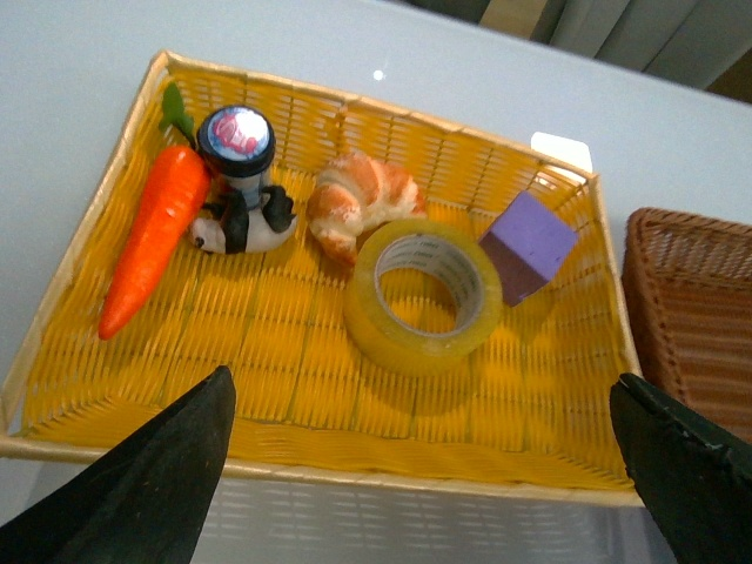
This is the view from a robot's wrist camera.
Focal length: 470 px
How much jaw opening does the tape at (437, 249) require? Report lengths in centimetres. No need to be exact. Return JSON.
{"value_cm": 10}
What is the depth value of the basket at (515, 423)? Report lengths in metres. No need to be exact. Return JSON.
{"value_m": 0.34}
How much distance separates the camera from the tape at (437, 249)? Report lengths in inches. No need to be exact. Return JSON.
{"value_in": 14}
